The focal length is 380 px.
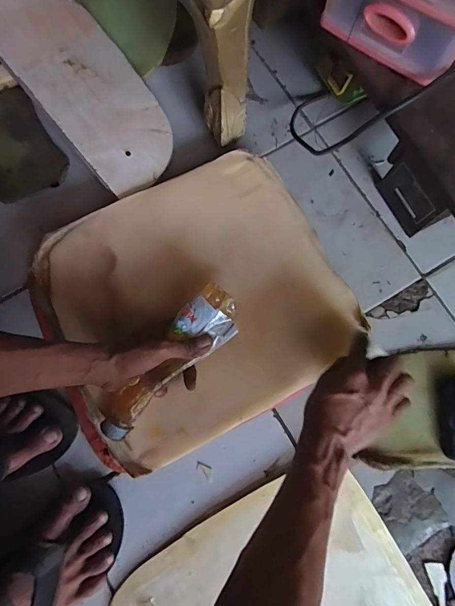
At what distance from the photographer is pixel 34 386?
395mm

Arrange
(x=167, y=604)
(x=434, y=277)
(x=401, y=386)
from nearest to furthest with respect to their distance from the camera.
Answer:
(x=401, y=386) < (x=167, y=604) < (x=434, y=277)

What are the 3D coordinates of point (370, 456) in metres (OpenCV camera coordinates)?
(0.189, 0.203, 0.498)

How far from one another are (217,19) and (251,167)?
0.691ft

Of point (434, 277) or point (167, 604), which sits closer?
point (167, 604)

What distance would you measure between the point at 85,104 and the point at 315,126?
365mm

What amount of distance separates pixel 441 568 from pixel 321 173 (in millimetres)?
587

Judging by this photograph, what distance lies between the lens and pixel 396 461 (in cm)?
50.4

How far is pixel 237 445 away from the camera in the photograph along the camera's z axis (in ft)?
1.694

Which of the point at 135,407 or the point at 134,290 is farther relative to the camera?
the point at 134,290

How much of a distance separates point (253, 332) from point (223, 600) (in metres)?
0.289

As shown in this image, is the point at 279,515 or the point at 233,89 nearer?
the point at 279,515

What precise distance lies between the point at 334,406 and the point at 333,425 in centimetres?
1.9

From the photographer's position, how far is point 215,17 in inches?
14.75

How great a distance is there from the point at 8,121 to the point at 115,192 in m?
0.221

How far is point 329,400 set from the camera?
1.330ft

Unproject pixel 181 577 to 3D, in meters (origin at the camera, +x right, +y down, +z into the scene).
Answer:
(-0.058, 0.348, 0.478)

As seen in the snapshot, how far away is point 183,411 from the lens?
0.496m

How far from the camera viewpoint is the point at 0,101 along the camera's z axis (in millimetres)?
595

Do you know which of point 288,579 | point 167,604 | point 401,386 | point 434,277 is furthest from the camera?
point 434,277

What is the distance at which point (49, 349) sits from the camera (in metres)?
0.400

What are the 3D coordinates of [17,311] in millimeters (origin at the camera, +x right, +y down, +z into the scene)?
(-314, 13, 563)

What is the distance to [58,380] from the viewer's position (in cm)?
40.6
